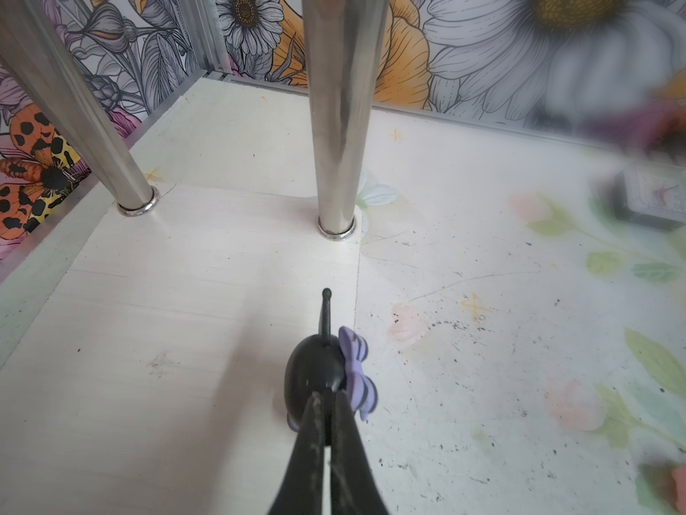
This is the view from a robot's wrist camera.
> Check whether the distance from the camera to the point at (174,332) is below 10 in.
yes
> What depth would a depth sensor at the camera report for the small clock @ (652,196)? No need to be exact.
12 in
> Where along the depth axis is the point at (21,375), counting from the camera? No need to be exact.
6 in
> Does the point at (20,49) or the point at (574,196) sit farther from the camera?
the point at (574,196)
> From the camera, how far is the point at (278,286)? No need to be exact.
8 in
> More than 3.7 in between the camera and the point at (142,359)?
yes
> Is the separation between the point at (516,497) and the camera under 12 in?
yes
